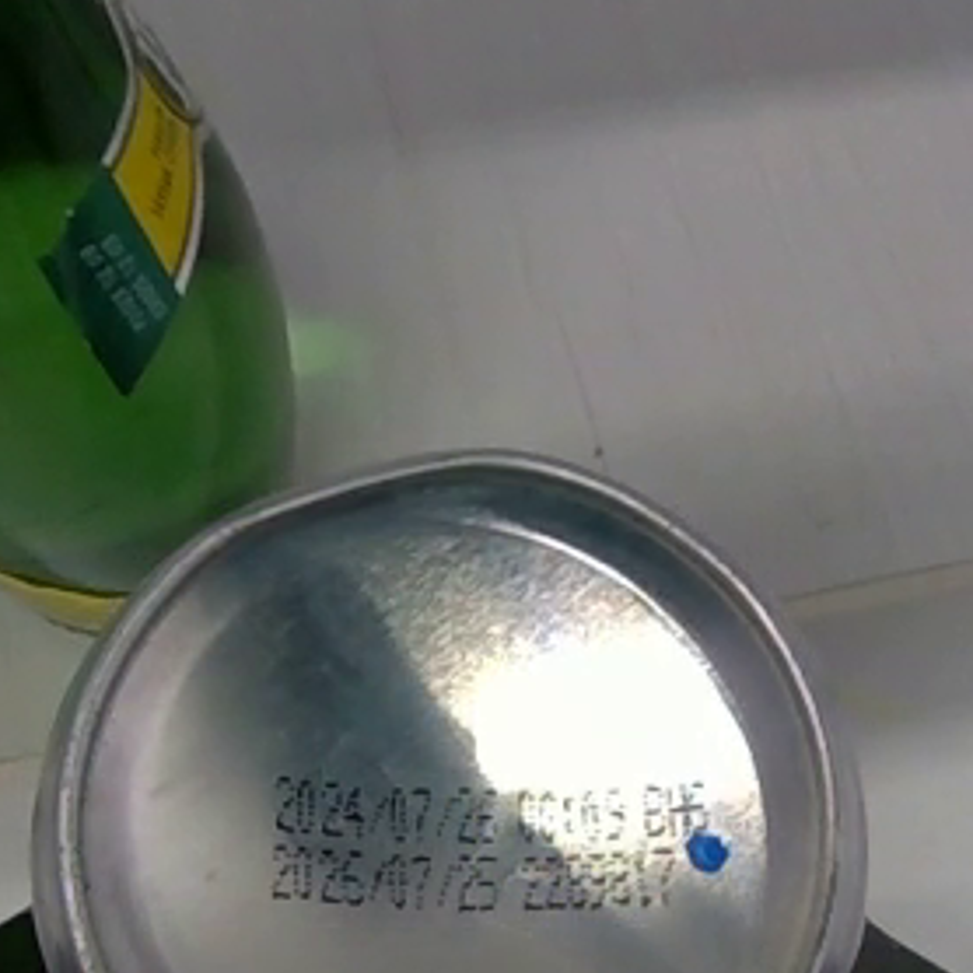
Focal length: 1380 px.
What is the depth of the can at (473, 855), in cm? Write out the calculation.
Real size: about 5.4 cm
Edge pixels: (50, 970), (844, 756)
Apparent size = sqrt((844 - 50)^2 + (970 - 756)^2) = 822 px
Distance from the camera = focal length * real size / apparent size = 1380 * 5.4 / 822 = 9.1 cm
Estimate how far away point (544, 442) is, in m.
0.288
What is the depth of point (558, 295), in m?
0.300
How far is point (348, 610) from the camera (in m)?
0.096
